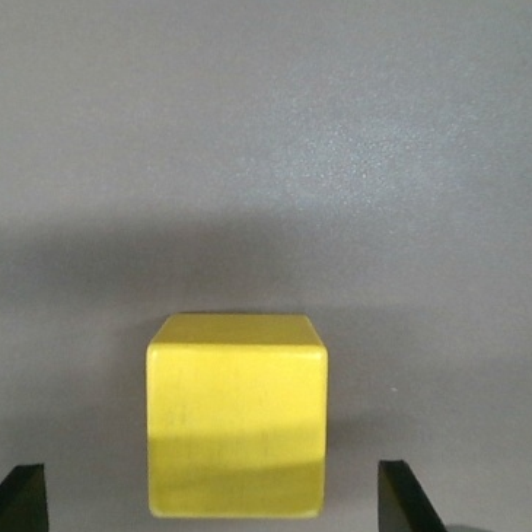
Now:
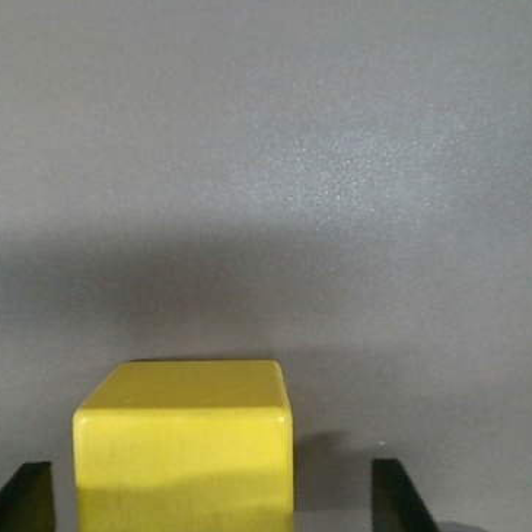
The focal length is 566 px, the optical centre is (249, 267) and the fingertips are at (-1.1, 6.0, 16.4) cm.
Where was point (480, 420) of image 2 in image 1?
[481, 386]
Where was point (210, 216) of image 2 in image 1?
[252, 189]
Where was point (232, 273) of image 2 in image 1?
[270, 239]
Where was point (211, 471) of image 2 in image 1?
[260, 397]
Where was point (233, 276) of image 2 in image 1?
[271, 242]
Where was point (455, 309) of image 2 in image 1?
[462, 276]
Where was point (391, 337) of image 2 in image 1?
[406, 298]
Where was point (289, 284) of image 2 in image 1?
[319, 251]
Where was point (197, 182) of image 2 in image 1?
[242, 159]
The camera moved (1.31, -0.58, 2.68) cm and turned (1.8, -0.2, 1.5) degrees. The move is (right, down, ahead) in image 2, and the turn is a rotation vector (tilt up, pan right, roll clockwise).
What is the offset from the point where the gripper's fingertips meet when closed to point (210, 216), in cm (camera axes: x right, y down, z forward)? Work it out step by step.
Match in image 1: (252, 189)
Lens distortion: small
With the camera's turn undone = (252, 189) rotated by (-1.8, 0.2, -1.5) degrees = (252, 207)
Disparity in x = 252 − 210 = 42 px
Pixels from centre = 252 − 249 = 3 px
Depth = (focal length × move right − pixels from centre × move ahead) / disparity = (566 × 1.31 − 3 × 2.68) / 42 = (741.46 − 8.04) / 42 = 733.42 / 42 = 17.5 cm
Right of the camera = (x − centre x) × depth / focal length = (210 − 249) × 17.5 / 566 = -1.2 cm
Down from the camera = (y − centre y) × depth / focal length = (216 − 267) × 17.5 / 566 = -1.6 cm
Offset = (right, down, depth) − fingertips = (-1.2, -1.6, 17.5) − (-1.1, 6.0, 16.4) = (-0.1, -7.6, 1.1) cm
Between the fingers? no
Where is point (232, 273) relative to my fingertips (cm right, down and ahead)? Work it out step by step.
Match in image 1: (270, 239)
Lens distortion: small
With the camera's turn undone = (270, 239) rotated by (-1.8, 0.2, -1.5) degrees = (271, 256)
Disparity in x = 271 − 232 = 39 px
Pixels from centre = 271 − 249 = 22 px
Depth = (focal length × move right − pixels from centre × move ahead) / disparity = (566 × 1.31 − 22 × 2.68) / 39 = (741.46 − 58.96) / 39 = 682.5 / 39 = 17.5 cm
Right of the camera = (x − centre x) × depth / focal length = (232 − 249) × 17.5 / 566 = -0.5 cm
Down from the camera = (y − centre y) × depth / focal length = (273 − 267) × 17.5 / 566 = 0.2 cm
Offset = (right, down, depth) − fingertips = (-0.5, 0.2, 17.5) − (-1.1, 6.0, 16.4) = (0.6, -5.8, 1.1) cm
Between the fingers? no
